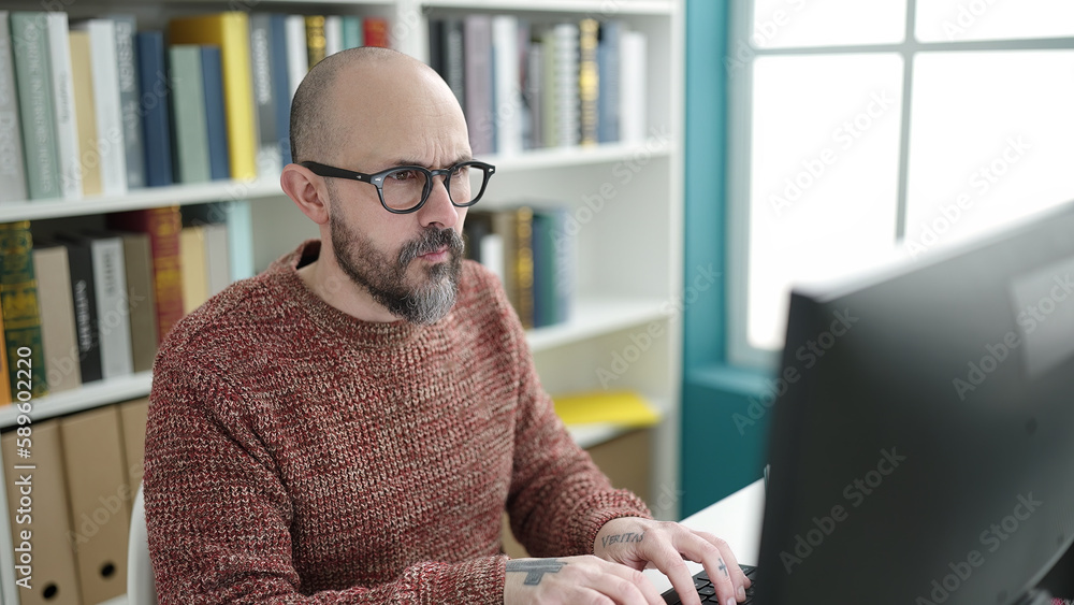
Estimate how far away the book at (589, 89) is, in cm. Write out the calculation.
Opposite edges: (589, 18), (588, 145)
Real span ≈ 31.4 cm
Apparent span = √((589 - 588)² + (145 - 18)²) = 127 px
Focal length ≈ 960 px
Depth = focal length × real span / apparent span = 960 × 31.4 / 127 = 237.4 cm
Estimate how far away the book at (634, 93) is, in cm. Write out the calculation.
Opposite edges: (633, 31), (632, 142)
Real span ≈ 28.8 cm
Apparent span = √((633 - 632)² + (142 - 31)²) = 111 px
Depth = focal length × real span / apparent span = 960 × 28.8 / 111 = 249.1 cm
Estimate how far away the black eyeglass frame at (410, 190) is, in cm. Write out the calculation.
Opposite edges: (303, 166), (493, 165)
Real span ≈ 24.2 cm
Apparent span = √((493 - 303)² + (166 - 165)²) = 190 px
Depth = focal length × real span / apparent span = 960 × 24.2 / 190 = 122.3 cm
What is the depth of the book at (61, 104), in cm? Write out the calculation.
Opposite edges: (56, 11), (72, 198)
Real span ≈ 31.7 cm
Apparent span = √((72 - 56)² + (198 - 11)²) = 188 px
Depth = focal length × real span / apparent span = 960 × 31.7 / 188 = 161.9 cm
